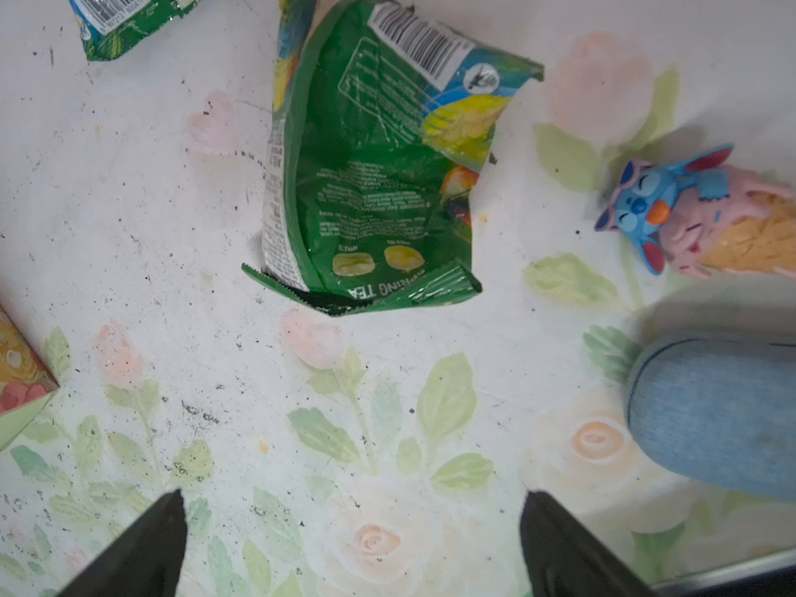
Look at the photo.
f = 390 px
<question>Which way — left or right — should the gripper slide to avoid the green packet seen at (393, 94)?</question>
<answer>left</answer>
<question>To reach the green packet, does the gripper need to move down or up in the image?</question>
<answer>up</answer>
